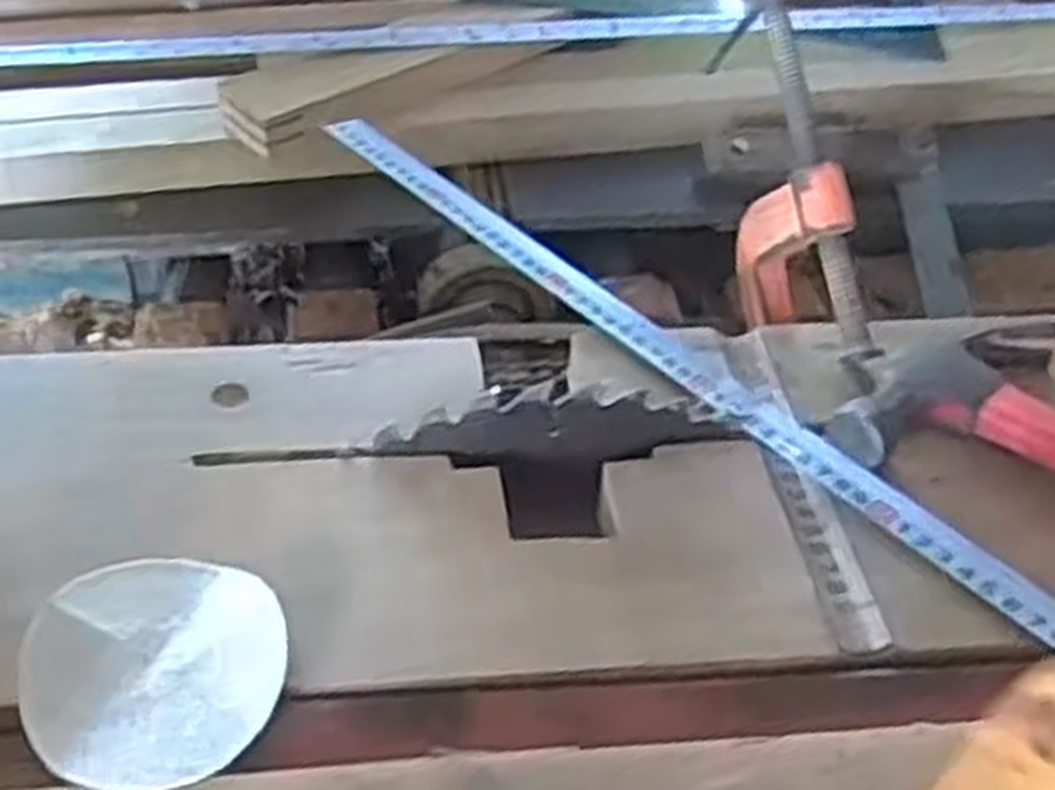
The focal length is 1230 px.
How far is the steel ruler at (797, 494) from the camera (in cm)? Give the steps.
Endpoints: (734, 337), (870, 656)
True size ≈ 15.3 cm
Size in the image = √((870 − 734)² + (656 − 337)²) = 347 px
Distance from the camera = focal length × true size ÷ size in the image = 1230 × 15.3 ÷ 347 = 54.2 cm
